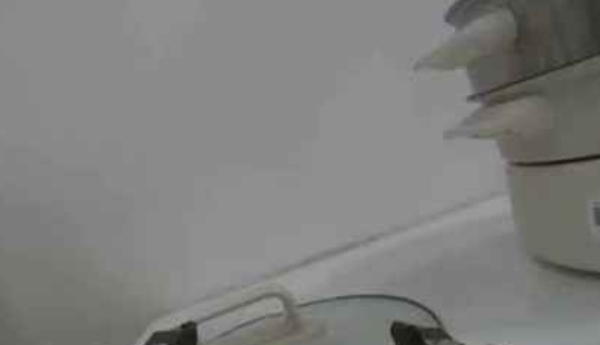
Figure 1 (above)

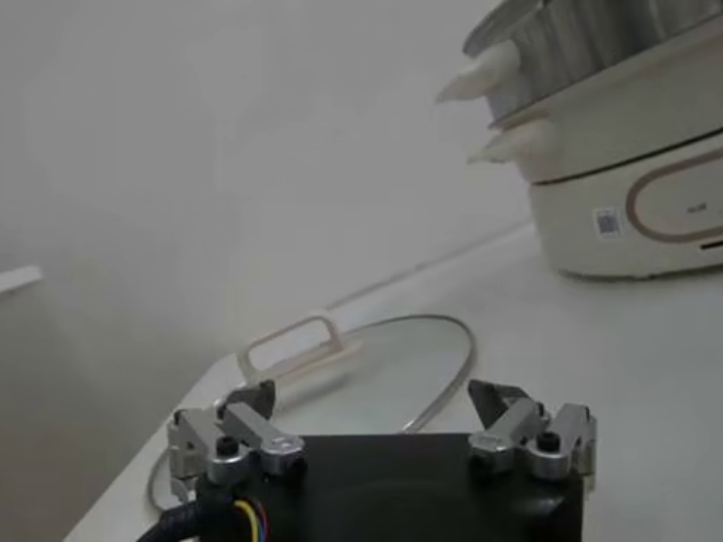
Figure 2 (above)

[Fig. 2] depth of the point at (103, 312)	73.6 cm
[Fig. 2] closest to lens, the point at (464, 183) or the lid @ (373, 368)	the lid @ (373, 368)
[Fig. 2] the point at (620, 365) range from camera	27.2 cm
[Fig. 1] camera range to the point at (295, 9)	69.3 cm
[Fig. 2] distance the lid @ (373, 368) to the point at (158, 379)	48.1 cm
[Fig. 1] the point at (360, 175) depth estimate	71.0 cm
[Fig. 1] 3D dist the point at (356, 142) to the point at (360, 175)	4.7 cm
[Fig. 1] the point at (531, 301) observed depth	35.2 cm
